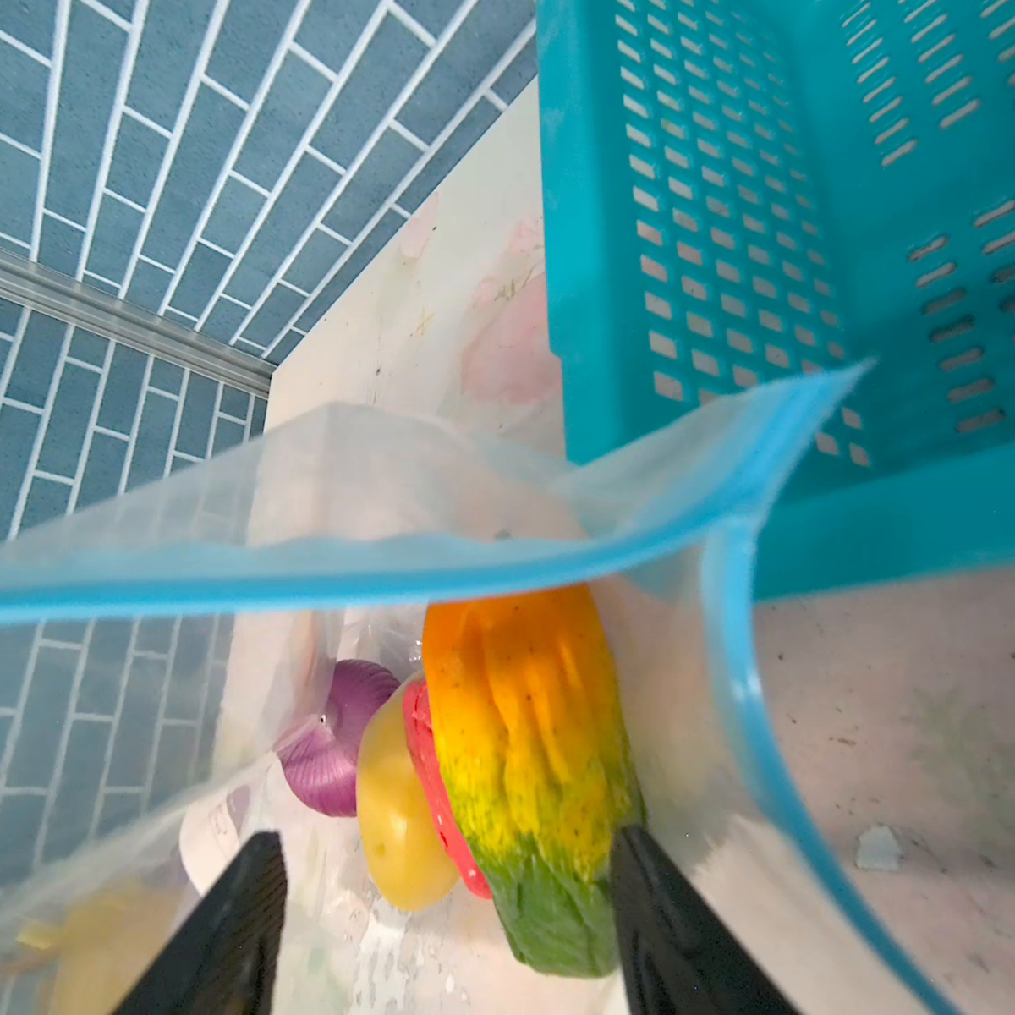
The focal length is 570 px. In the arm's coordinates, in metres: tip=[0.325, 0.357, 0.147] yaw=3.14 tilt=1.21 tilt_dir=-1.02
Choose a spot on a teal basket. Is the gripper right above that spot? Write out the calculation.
Teal basket: at (844, 181)
Going straight down, the gripper lands at: (806, 843)
Error right in the image ≈ 0.067 m
Error up in the image ≈ 0.189 m
Image right, in the arm's axes = (cos(yaw), sin(yaw)) = (cos(3.14), sin(3.14)) = (-1.000, 0.002)
Image up, in the arm's axes = (-sin(yaw), cos(yaw)) = (-0.002, -1.000)
Move = error right * image right + error up * image up = 0.067 * (-1.000, 0.002) + 0.189 * (-0.002, -1.000) = (-0.067, -0.189) m
New position = tip + move = (0.325, 0.357) + (-0.067, -0.189) = (0.258, 0.168) m
Distance to move = sqrt((-0.067)^2 + (-0.189)^2) = 0.201 m
Lined up (within 0.02 m)? 0.201 >= 0.02, so no
